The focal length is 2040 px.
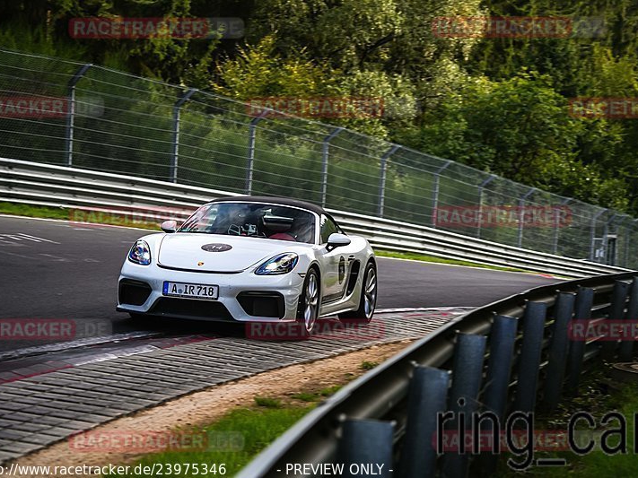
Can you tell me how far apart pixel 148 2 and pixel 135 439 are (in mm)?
49005

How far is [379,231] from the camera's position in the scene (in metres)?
50.7

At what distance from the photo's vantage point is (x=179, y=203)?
42336 millimetres

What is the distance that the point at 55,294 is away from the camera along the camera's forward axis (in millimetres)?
21397

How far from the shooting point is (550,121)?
7768 centimetres

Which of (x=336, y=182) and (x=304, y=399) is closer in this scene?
(x=304, y=399)

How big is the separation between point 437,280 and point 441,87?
43.2m

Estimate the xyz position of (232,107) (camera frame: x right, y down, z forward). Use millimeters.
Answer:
(-1884, -2885, 44672)

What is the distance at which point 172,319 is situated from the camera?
19.9m

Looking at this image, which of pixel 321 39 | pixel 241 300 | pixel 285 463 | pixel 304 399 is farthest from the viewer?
pixel 321 39

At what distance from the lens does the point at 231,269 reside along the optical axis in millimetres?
18663

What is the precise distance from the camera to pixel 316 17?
73.4m

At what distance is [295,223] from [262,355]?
371cm

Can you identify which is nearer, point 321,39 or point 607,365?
point 607,365

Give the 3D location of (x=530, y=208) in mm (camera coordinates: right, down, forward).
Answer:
(6635, -956, 63920)

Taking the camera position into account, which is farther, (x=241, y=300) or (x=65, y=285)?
(x=65, y=285)

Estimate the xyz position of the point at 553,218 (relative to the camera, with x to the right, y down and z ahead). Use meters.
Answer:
(7.62, -0.67, 66.38)

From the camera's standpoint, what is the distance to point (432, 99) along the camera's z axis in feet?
261

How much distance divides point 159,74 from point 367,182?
1747 centimetres

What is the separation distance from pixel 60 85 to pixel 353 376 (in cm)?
2361

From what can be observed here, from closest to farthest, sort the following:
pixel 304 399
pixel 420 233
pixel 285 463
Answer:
pixel 285 463 → pixel 304 399 → pixel 420 233

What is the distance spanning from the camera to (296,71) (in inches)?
2680

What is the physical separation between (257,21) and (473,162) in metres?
9.98
